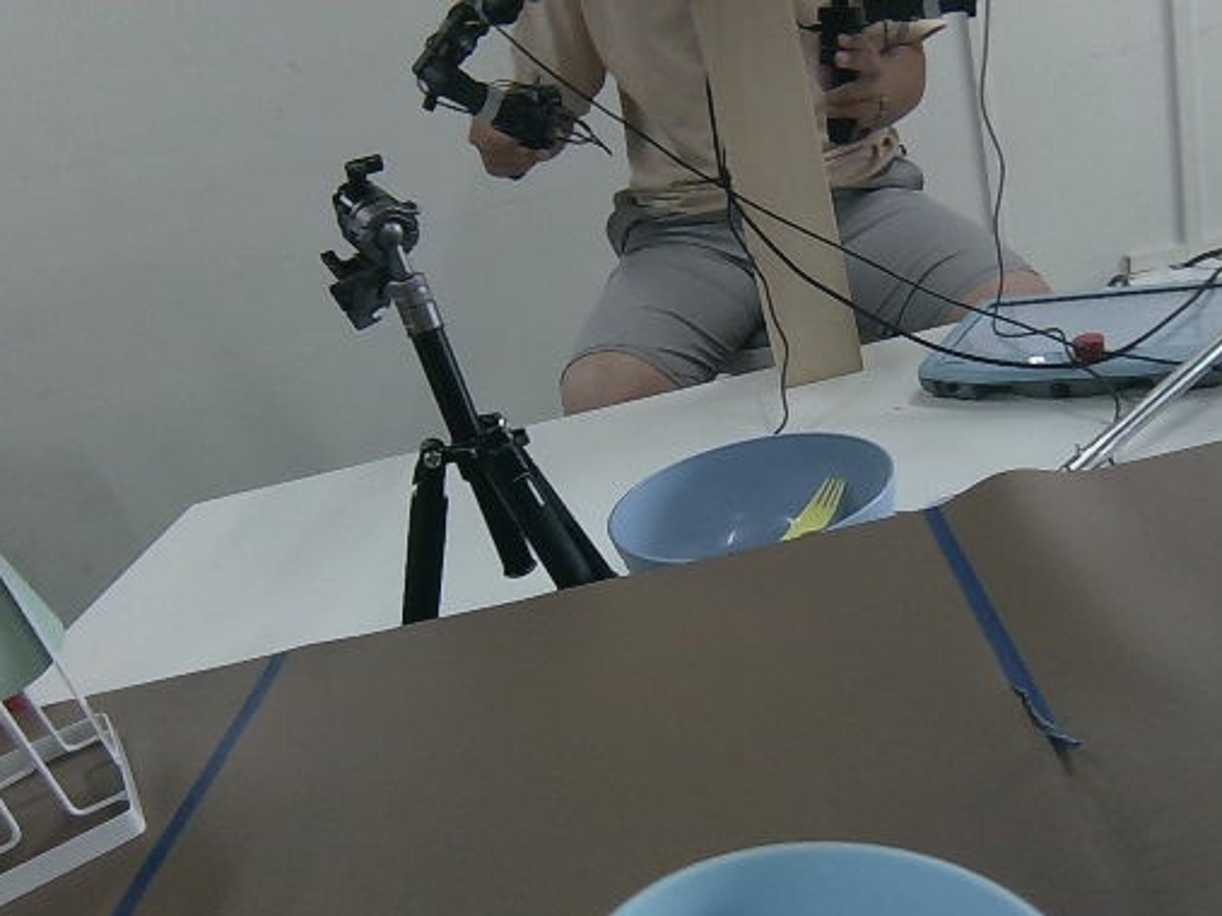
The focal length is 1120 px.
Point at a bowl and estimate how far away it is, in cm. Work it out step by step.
Position in the image: (726, 500)
Edge pixels: (607, 528), (891, 461)
Span in pixels = sqrt((891 - 607)^2 + (528 - 461)^2) = 292 px
True span ≈ 19.6 cm
Depth = focal length * true span / span in pixels = 1120 * 19.6 / 292 = 75.2 cm
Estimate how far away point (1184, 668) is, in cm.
46.8
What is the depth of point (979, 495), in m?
0.642
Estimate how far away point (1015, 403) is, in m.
1.029
